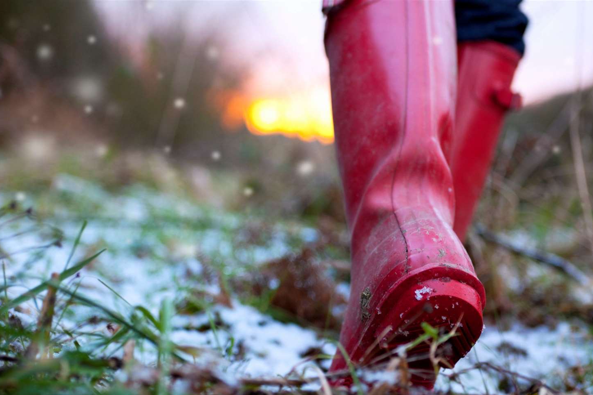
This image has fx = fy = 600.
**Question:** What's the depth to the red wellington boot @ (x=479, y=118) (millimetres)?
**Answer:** 821mm.

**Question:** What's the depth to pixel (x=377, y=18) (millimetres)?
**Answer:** 684mm.

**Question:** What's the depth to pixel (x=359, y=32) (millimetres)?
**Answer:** 689mm.

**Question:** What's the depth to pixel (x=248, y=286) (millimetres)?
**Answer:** 939mm.

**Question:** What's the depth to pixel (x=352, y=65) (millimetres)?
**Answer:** 692mm.

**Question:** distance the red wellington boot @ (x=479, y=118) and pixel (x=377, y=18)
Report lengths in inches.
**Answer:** 9.0in or so.

